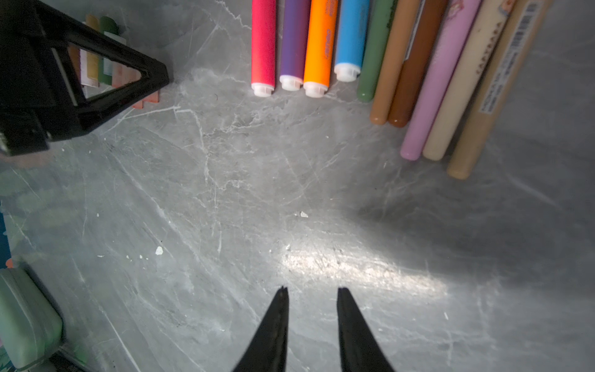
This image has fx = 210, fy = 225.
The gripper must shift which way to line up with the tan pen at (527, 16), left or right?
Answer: right
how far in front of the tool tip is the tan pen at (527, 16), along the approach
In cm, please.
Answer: roughly 4 cm
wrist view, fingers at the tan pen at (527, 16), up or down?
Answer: up
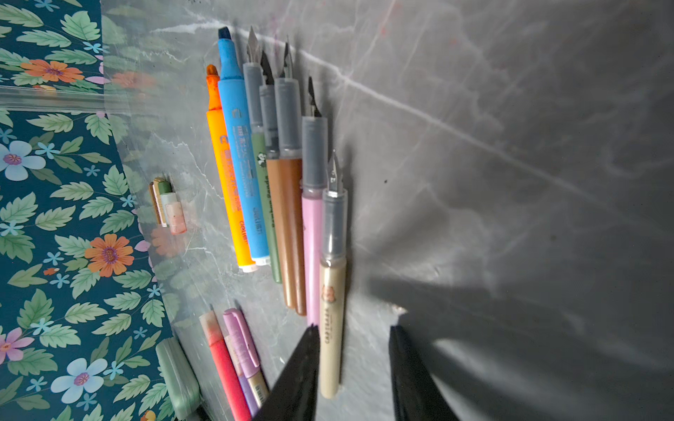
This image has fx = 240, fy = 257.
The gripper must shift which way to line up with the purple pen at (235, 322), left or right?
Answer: left
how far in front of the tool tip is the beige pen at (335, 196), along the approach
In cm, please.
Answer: roughly 2 cm
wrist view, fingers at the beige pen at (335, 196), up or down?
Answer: up
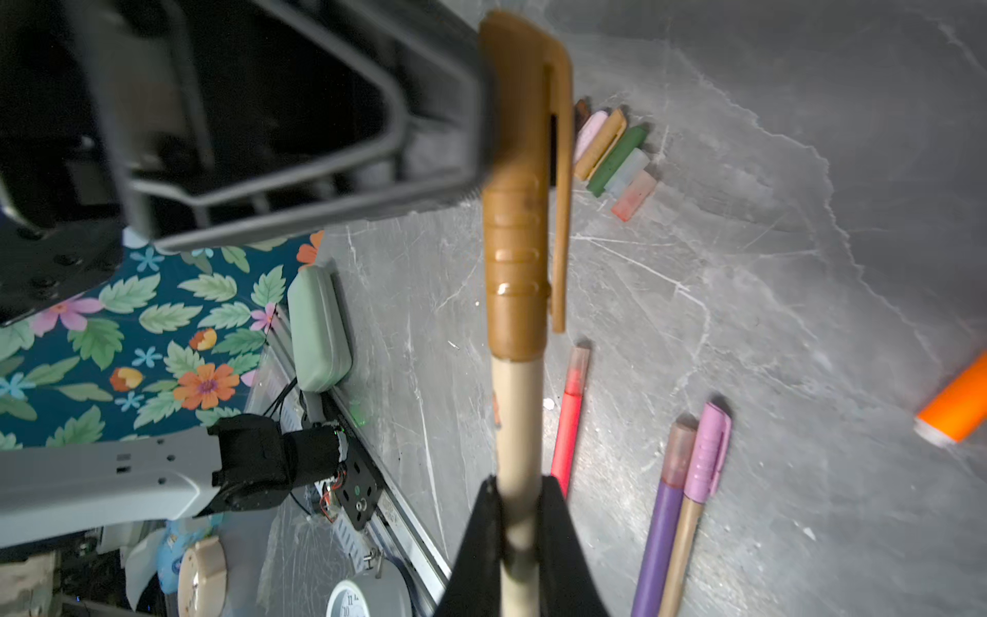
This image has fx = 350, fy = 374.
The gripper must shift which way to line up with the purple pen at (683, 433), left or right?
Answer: right
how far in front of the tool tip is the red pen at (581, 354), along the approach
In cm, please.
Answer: roughly 17 cm
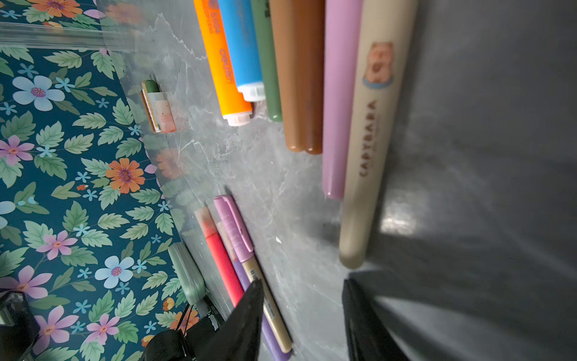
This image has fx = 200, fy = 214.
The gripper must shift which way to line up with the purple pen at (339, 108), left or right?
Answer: right
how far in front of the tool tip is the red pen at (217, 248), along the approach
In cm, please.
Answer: roughly 12 cm
